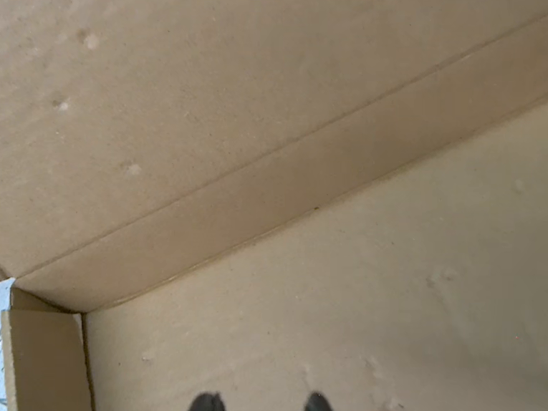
Nearer to camera: point (113, 129), or point (493, 255)? Use a full sentence.
Of point (113, 129) and point (493, 255), the shallower in depth is point (113, 129).
I'm trying to figure out if point (195, 83) or point (128, 227) is closer to the camera. Which? Use a full sentence.
Between point (195, 83) and point (128, 227), the lens is nearest to point (195, 83).
Give the depth of point (496, 118) relative to the camera. Use metres. Use a full sentence.
Along the camera's viewing axis, point (496, 118) is 0.232 meters out.
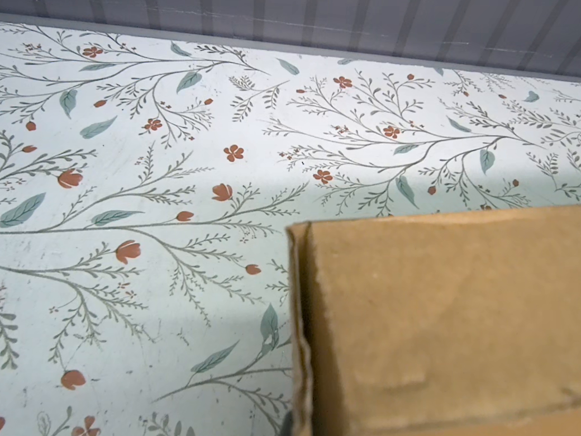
Nearer to camera: point (204, 31), or point (303, 345)? Use a full sentence.
Of point (204, 31) and point (303, 345), the shallower in depth is point (303, 345).
I'm trying to figure out if point (206, 210) or point (40, 345) is closer to the camera. Which? Use a full sentence.
Between point (206, 210) and point (40, 345), the lens is nearest to point (40, 345).
Give the depth of point (476, 371) relative to the camera. Use metres. Use a full sentence.
Along the camera's viewing axis, point (476, 371) is 0.069 meters out.
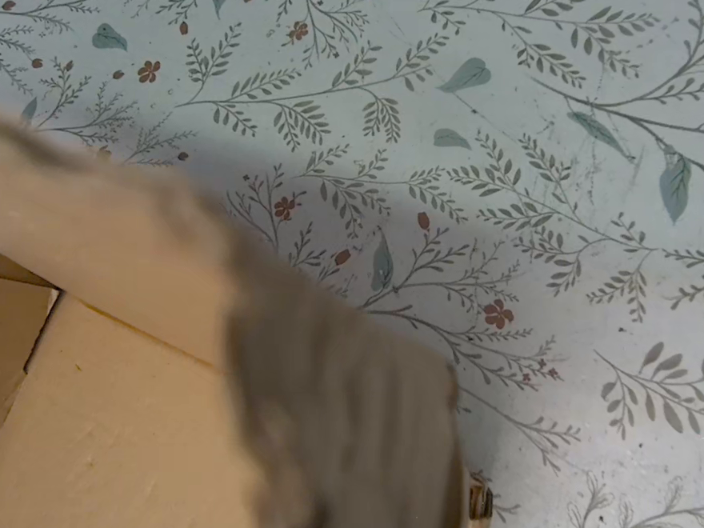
Give the depth of point (395, 251) relative to the camera. Use metres. Use a full sentence.
Along the camera's viewing axis, point (395, 251) is 0.303 meters out.
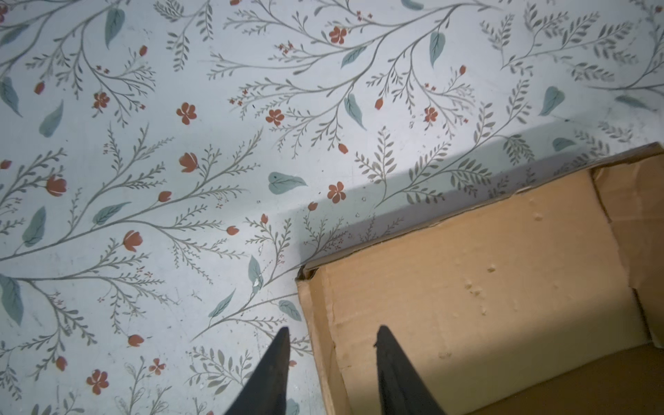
Give the depth of point (105, 123) relative to the camera. Use metres. Use a full sentence.
Along the camera's viewing axis, point (105, 123) is 0.195 meters out.
